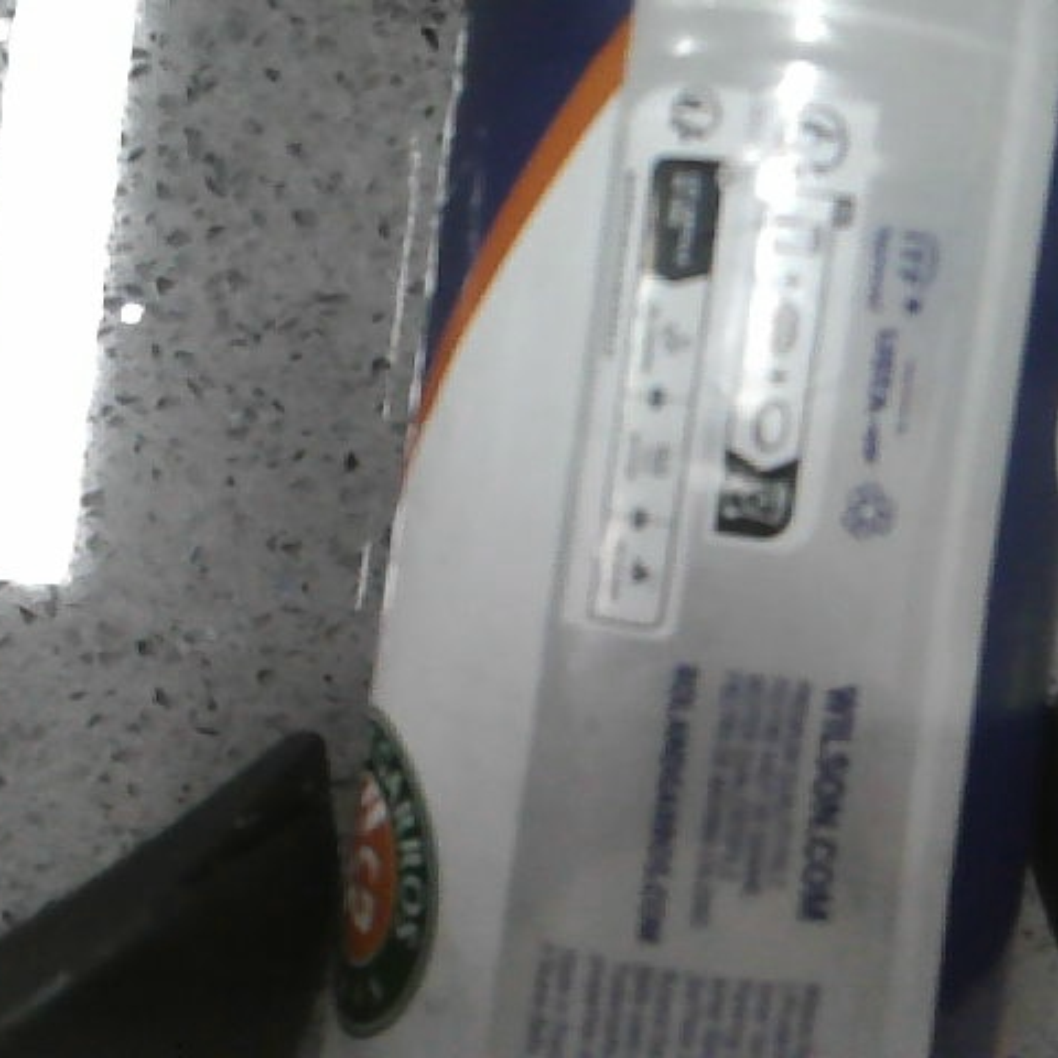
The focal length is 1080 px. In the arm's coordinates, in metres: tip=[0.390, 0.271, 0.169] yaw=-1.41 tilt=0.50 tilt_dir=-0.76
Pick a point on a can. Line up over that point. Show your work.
Can: pixel (743, 483)
Going straight down, the gripper lands at: (693, 801)
Gap right in the image ≈ -0.009 m, ignoring height (the point only appears right of the landing spot because of the viewpoint)
Gap up in the image ≈ 0.035 m
Image right, in the arm's axes = (cos(yaw), sin(yaw)) = (cos(-1.41), sin(-1.41)) = (0.160, -0.987)
Image up, in the arm's axes = (-sin(yaw), cos(yaw)) = (0.987, 0.160)
Move = gap right * image right + gap up * image up = -0.009 * (0.160, -0.987) + 0.035 * (0.987, 0.160) = (0.033, 0.014) m
Goal = tip + move = (0.390, 0.271) + (0.033, 0.014) = (0.423, 0.285) m
Length of the move = sqrt(0.033^2 + 0.014^2) = 0.036 m
Lined up before moving (within 0.02 m)? 0.036 >= 0.02, so no
